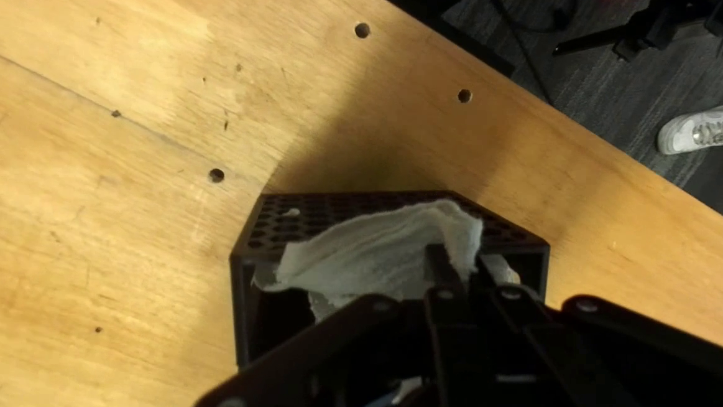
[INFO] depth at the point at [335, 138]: 30.4 cm
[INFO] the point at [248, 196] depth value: 30.5 cm
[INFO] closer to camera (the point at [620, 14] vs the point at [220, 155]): the point at [220, 155]
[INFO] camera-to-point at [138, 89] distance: 28.3 cm
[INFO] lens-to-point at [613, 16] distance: 118.3 cm
